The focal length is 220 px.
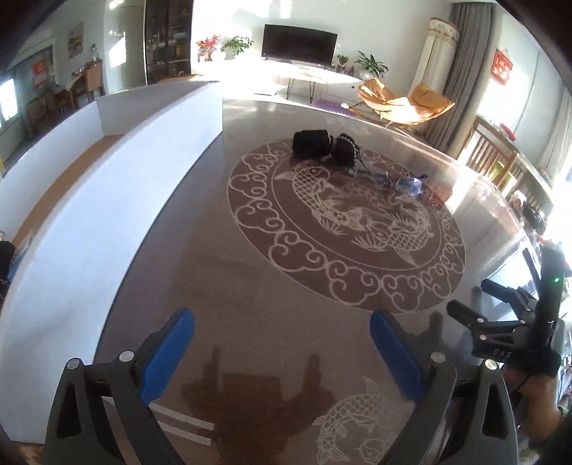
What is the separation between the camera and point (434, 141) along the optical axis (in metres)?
2.020

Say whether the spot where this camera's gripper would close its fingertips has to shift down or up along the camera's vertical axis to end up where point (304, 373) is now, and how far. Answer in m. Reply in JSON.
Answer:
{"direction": "down", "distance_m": 0.063}

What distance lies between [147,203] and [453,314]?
340 mm

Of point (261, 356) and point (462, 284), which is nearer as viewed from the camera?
point (261, 356)

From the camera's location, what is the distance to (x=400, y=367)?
72 mm

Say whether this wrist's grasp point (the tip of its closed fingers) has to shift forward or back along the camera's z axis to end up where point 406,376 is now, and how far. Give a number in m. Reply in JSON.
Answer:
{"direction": "back", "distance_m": 0.065}

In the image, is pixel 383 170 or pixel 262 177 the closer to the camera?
pixel 262 177

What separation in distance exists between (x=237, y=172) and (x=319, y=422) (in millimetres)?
299

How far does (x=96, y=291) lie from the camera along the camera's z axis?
0.127 m

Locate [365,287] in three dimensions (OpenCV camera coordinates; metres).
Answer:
(0.084, 0.038, 0.204)

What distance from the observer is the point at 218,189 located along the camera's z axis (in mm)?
263

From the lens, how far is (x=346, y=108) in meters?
1.938

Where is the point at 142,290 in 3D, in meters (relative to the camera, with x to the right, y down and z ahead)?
(-0.129, 0.040, 0.173)

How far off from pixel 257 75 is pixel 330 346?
298.5 centimetres

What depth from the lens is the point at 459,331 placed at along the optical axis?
17.9cm

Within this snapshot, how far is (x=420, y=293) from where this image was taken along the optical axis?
0.205 metres

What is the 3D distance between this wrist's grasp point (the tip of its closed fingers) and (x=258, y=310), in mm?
55

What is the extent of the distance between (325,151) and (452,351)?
1.036 feet

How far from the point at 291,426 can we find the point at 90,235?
8.04 inches

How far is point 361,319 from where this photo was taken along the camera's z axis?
0.183m

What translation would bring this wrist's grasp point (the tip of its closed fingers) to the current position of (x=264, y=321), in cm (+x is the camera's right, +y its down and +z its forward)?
(-1.3, 2.5, 4.4)

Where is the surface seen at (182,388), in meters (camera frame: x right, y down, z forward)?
(-0.075, 0.107, 0.131)

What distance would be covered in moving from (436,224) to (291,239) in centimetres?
24.1

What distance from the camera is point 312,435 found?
12.0 centimetres

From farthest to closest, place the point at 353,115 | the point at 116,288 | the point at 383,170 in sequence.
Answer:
the point at 353,115
the point at 383,170
the point at 116,288

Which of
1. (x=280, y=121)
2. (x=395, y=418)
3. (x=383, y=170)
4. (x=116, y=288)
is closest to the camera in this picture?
(x=395, y=418)
